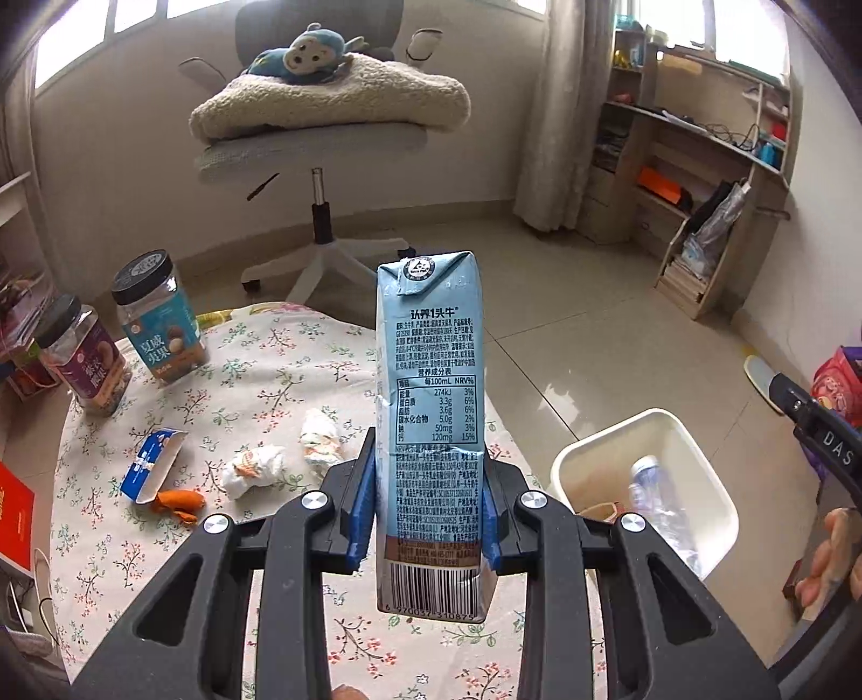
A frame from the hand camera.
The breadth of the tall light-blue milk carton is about 3.2 cm.
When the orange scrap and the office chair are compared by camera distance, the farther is the office chair.
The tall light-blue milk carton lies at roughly 9.7 cm from the camera.
